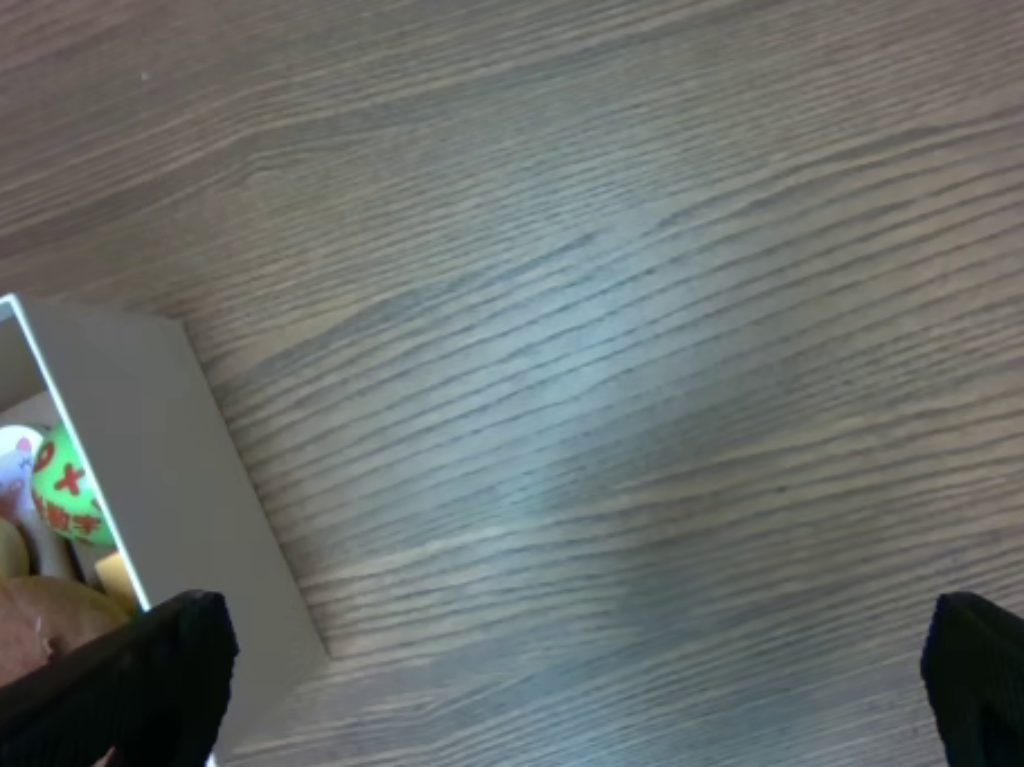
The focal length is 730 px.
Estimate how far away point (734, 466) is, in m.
0.344
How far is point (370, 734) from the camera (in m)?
0.352
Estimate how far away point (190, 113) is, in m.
0.370
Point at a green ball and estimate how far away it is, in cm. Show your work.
Pixel: (61, 486)
Edges: (43, 442), (80, 538)
Span in pixels = sqrt((80 - 43)^2 + (538 - 442)^2) = 103 px
Actual span ≈ 4.3 cm
Distance = focal length * actual span / span in pixels = 730 * 4.3 / 103 = 30.5 cm
